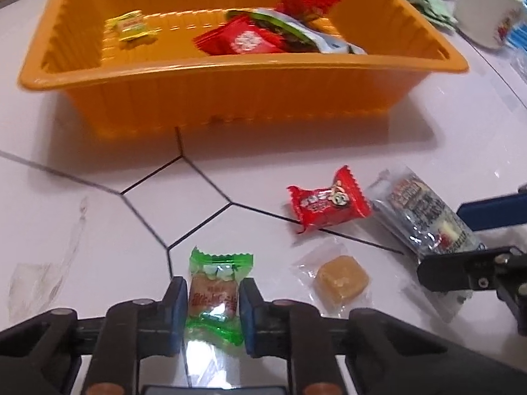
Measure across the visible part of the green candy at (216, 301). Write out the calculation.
Real size ≈ 3.6 cm
Opposite edges: (213, 334), (222, 254)
Apparent size = √((222 - 213)² + (334 - 254)²) = 81 px
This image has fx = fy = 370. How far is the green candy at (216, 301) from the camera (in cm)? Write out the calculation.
Distance = focal length × real size / apparent size = 370 × 3.6 / 81 = 16.4 cm
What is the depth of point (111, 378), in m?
0.06
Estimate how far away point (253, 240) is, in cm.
19.6
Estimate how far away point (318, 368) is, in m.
0.07
